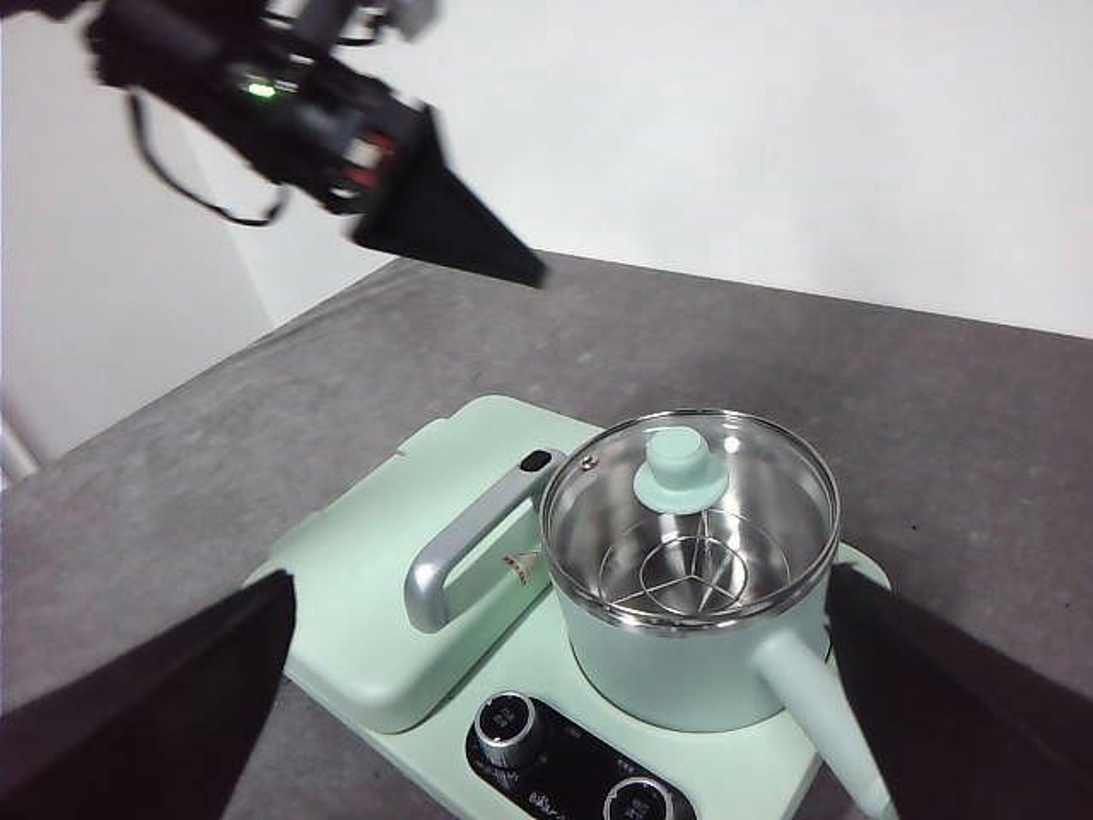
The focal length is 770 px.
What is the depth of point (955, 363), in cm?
70.4
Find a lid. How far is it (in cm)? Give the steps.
Pixel: (719, 487)
Edge pixels: (543, 521), (837, 521)
Size in pixels = 837 - 543 = 294 px
Actual size ≈ 15.4 cm
Distance from the camera = focal length * actual size / size in pixels = 770 * 15.4 / 294 = 40.3 cm
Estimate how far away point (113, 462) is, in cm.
80.4
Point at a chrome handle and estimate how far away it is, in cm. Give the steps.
Pixel: (525, 482)
Edge pixels: (408, 619), (538, 450)
Size in pixels = sqrt((538 - 408)^2 + (619 - 450)^2) = 213 px
Actual size ≈ 13.2 cm
Distance from the camera = focal length * actual size / size in pixels = 770 * 13.2 / 213 = 47.7 cm
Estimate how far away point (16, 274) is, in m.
1.316
